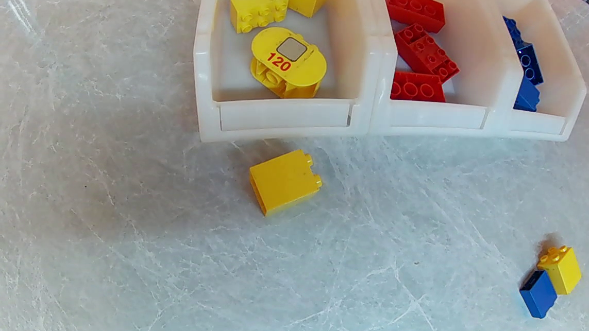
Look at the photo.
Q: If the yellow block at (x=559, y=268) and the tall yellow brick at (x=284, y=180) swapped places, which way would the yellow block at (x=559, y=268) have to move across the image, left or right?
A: left
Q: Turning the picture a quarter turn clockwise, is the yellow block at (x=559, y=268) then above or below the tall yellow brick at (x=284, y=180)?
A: below
